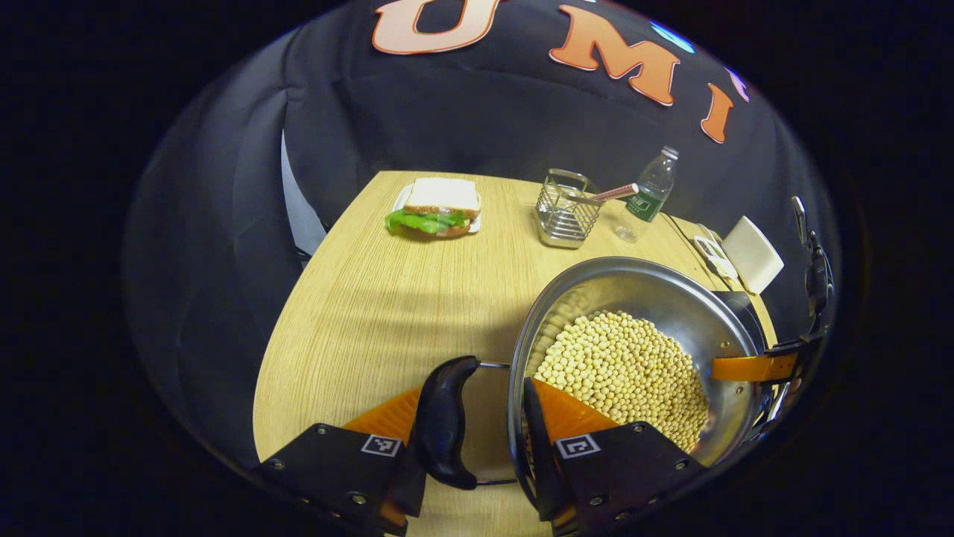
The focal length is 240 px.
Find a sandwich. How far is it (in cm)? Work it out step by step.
Position in the image: (438, 211)
Edges: (404, 204), (480, 210)
Span in pixels = sqrt((480 - 404)^2 + (210 - 204)^2) = 76 px
True span: about 10.3 cm
Distance = focal length * true span / span in pixels = 240 * 10.3 / 76 = 32.5 cm
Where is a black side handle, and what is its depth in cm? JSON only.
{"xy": [438, 418], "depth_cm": 8.5}
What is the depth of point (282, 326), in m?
0.190
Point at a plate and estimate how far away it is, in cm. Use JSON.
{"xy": [475, 230], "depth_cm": 33.2}
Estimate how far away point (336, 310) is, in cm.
22.1
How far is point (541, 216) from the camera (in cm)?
34.5
